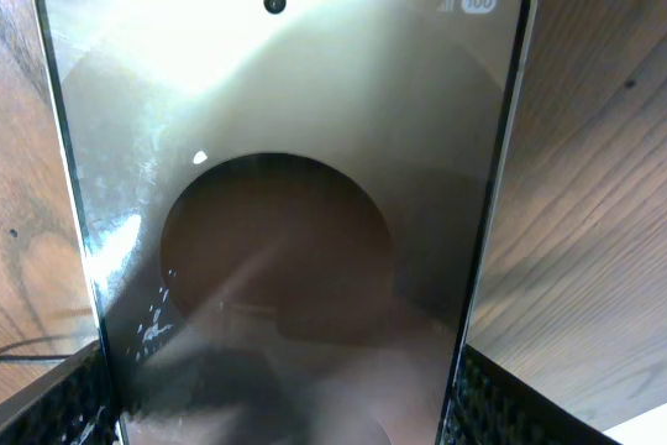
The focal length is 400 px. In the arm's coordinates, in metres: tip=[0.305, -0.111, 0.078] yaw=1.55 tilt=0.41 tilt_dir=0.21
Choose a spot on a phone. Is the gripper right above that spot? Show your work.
Phone: pixel (283, 127)
Where the gripper would land: (286, 365)
Gap right in the image ≈ 0.001 m
Gap up in the image ≈ 0.050 m
Image right, in the arm's axes = (cos(yaw), sin(yaw)) = (cos(1.55), sin(1.55)) = (0.021, 1.000)
Image up, in the arm's axes = (-sin(yaw), cos(yaw)) = (-1.000, 0.021)
Move = gap right × image right + gap up × image up = 0.001 × (0.021, 1.000) + 0.050 × (-1.000, 0.021) = (-0.050, 0.002) m
Goal = tip + move = (0.305, -0.111) + (-0.050, 0.002) = (0.255, -0.109) m
Length of the move = √((-0.050)² + 0.002²) = 0.050 m
Lined up (within 0.02 m)? 0.050 ≥ 0.02, so no
